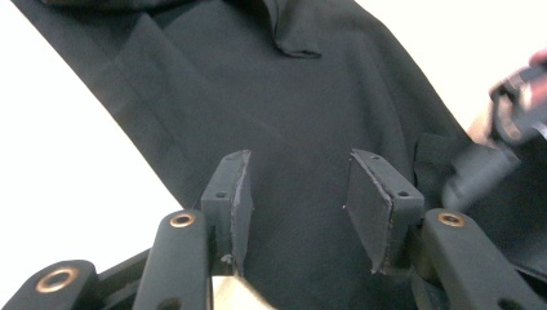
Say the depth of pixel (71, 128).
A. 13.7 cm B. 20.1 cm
A.
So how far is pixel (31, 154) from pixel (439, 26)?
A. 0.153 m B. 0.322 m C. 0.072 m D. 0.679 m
B.
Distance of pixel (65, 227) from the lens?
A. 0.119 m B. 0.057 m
A.
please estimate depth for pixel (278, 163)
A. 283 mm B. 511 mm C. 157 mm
C.
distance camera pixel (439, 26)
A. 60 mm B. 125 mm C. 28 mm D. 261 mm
D.
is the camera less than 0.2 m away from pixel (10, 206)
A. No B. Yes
B.
